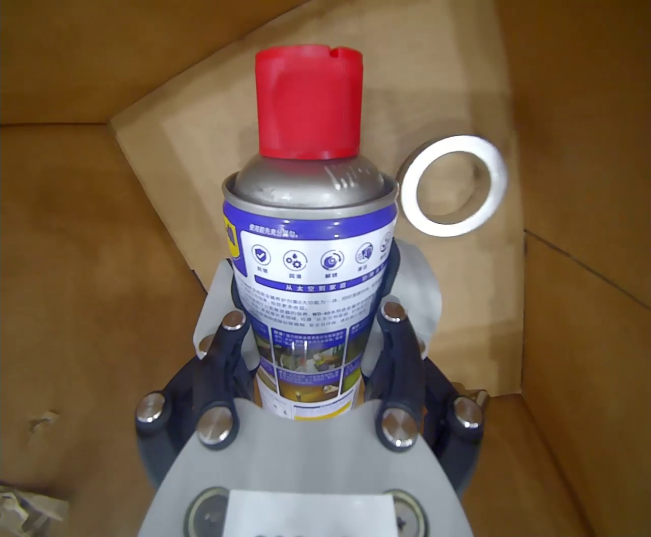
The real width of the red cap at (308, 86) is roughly 3.1 centimeters.
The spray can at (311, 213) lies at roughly 6.8 centimeters from the camera.
